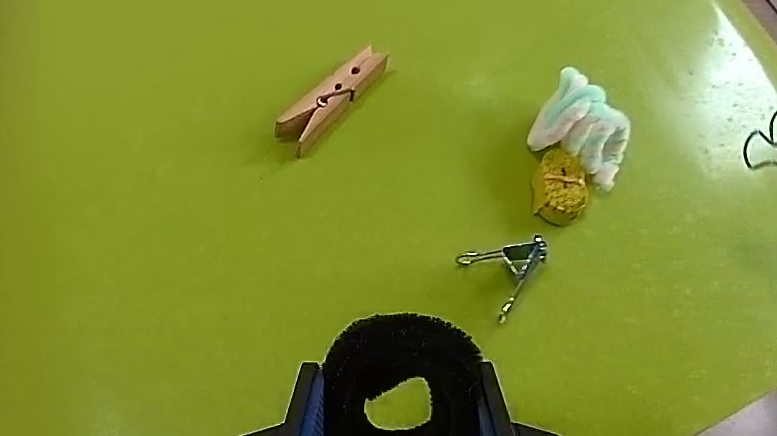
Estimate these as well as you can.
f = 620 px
Prompt: Is the yellow wad too wide to fit between the fingers when they open to 5cm?
A. Yes
B. No
Response: B

Prompt: which direction does the white-green fuzzy coil need to be dragged to reach the wooden clothespin, right or left?
A. right
B. left
Response: B

Prompt: To get to the small binder clip in this view, which way must the wooden clothespin slide, left or right?
A. left
B. right
Response: B

Prompt: Please state whether the wooden clothespin is down or up from the yellow wad in the image frame.
A. down
B. up
Response: B

Prompt: Moving the yellow wad horizontally to reach the wooden clothespin: right or left?
A. left
B. right
Response: A

Prompt: In the image, is the white-green fuzzy coil down or up with respect to the small binder clip?
A. up
B. down
Response: A

